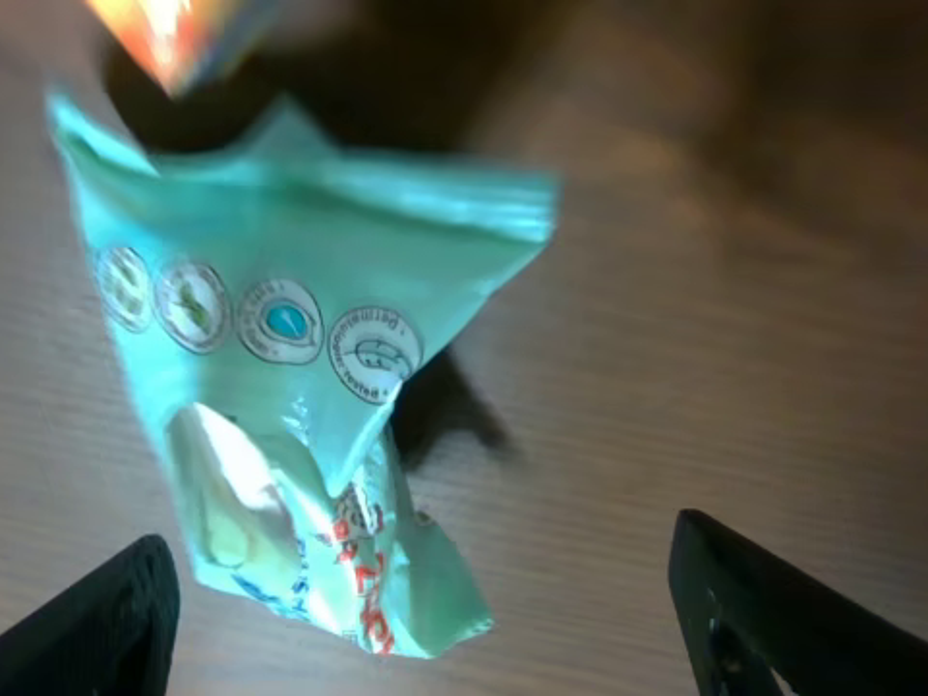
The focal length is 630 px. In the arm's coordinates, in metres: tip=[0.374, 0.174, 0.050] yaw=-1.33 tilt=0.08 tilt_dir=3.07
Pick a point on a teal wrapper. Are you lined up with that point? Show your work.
Teal wrapper: at (275, 318)
Going straight down, the gripper lands at: (412, 366)
Gap right in the picture ≈ -0.021 m
Gap up in the picture ≈ 0.034 m
Picture right, in the arm's axes = (cos(yaw), sin(yaw)) = (cos(-1.33), sin(-1.33)) = (0.238, -0.971)
Picture up, in the arm's axes = (-sin(yaw), cos(yaw)) = (0.971, 0.238)
Move = gap right * picture right + gap up * picture up = -0.021 * (0.238, -0.971) + 0.034 * (0.971, 0.238) = (0.028, 0.028) m
Target = tip + move = (0.374, 0.174) + (0.028, 0.028) = (0.402, 0.202) m
Distance to move = sqrt(0.028^2 + 0.028^2) = 0.040 m
Lined up (within 0.02 m)? 0.040 >= 0.02, so no
